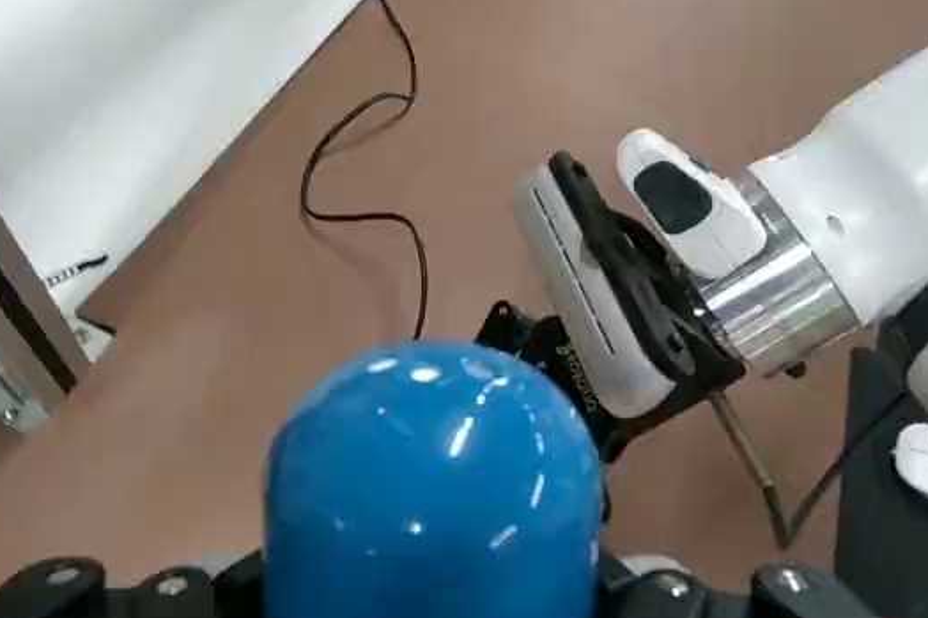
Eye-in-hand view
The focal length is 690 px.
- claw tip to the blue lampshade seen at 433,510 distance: 0.061 m
